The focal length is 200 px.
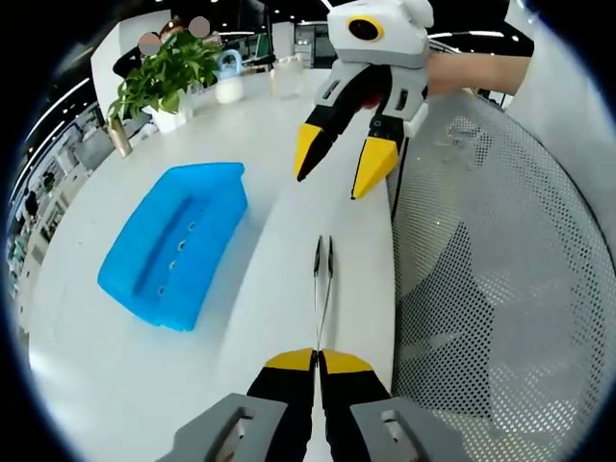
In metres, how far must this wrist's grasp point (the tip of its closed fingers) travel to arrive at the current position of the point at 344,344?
0.036

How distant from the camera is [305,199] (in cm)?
22.9

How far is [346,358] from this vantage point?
90 mm

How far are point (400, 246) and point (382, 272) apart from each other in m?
0.053

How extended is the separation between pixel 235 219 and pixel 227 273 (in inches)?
2.31

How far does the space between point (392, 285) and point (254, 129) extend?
1.279 feet

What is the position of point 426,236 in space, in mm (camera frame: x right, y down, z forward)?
(117, -15, 203)

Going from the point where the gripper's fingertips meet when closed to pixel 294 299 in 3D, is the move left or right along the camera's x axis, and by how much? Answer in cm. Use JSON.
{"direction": "left", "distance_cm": 2.6}

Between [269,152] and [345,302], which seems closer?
[345,302]

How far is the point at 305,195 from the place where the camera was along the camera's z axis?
0.763ft

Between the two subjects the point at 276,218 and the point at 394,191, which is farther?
the point at 394,191

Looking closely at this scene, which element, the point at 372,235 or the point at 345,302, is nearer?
the point at 345,302

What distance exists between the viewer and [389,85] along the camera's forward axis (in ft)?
0.389

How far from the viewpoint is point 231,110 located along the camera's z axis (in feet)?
1.511

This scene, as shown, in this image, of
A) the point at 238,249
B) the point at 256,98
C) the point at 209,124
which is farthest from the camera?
the point at 256,98

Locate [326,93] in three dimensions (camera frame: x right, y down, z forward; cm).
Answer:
(0.5, -13.8, 14.1)

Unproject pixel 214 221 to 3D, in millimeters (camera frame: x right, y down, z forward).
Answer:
(-94, -24, 160)

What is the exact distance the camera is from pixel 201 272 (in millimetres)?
151

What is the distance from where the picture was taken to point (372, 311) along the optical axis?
15.9 cm

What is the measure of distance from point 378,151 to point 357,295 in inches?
4.52

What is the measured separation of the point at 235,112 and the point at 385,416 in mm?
652

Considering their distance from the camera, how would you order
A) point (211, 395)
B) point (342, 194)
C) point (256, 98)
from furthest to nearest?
point (256, 98)
point (342, 194)
point (211, 395)

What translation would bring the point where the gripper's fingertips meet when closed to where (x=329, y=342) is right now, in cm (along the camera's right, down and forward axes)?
(0.3, 1.3, 3.1)

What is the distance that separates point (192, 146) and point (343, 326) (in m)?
0.445

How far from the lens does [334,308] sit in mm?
161

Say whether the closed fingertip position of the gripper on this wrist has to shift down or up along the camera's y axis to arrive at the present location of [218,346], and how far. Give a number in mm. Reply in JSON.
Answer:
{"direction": "down", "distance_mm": 21}

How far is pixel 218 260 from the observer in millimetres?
177
